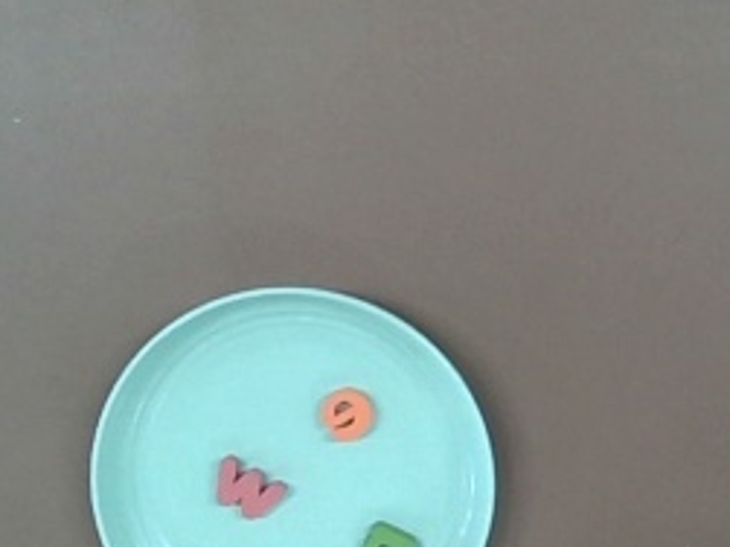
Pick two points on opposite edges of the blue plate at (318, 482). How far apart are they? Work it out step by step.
True size: about 19.8 cm
Edges: (91, 482), (492, 482)
Size in the image = 492 - 91 = 401 px
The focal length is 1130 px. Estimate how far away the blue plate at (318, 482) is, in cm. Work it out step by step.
Depth = focal length * true size / size in the image = 1130 * 19.8 / 401 = 55.8 cm
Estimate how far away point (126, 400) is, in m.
0.552
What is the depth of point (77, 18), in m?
0.541
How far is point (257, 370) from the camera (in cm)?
56.4
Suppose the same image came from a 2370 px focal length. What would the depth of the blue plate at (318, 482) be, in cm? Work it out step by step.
Depth = focal length * true size / size in the image = 2370 * 19.8 / 401 = 117.0 cm
